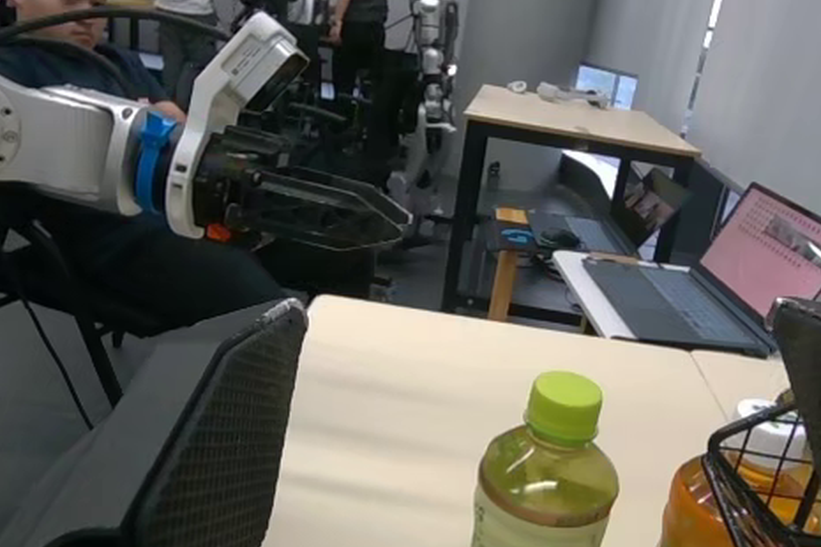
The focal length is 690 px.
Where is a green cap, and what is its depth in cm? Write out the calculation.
Pixel: (564, 406)
Endpoints: (528, 400), (600, 414)
Size in the image = sqrt((600 - 528)^2 + (414 - 400)^2) = 73 px
Physical size ≈ 3.1 cm
Depth = focal length * physical size / size in the image = 690 * 3.1 / 73 = 29.3 cm
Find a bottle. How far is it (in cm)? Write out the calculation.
Pixel: (548, 489)
Endpoints: (476, 501), (606, 525)
Size in the image = sqrt((606 - 476)^2 + (525 - 501)^2) = 132 px
Physical size ≈ 6.0 cm
Depth = focal length * physical size / size in the image = 690 * 6.0 / 132 = 31.4 cm
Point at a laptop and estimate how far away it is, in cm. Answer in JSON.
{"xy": [775, 251], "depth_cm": 115.4}
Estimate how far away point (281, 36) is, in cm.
34.9
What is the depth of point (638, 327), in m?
1.066
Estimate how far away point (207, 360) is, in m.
0.073
